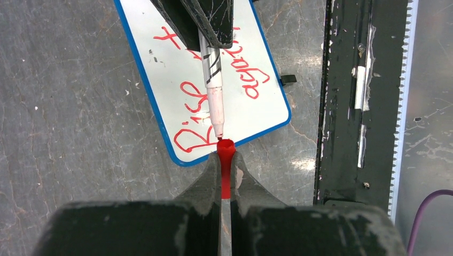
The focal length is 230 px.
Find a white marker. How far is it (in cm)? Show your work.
Position in the image: (210, 53)
Edge pixels: (209, 47), (220, 137)
Size in the image = sqrt((220 - 209)^2 + (137 - 47)^2) = 91 px
Actual size: about 5.1 cm
Depth = focal length * actual size / size in the image = 230 * 5.1 / 91 = 12.9 cm
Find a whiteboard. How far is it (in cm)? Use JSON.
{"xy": [169, 64], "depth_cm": 27.5}
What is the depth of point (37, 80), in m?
0.460
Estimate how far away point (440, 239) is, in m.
0.378
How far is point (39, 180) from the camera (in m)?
0.476
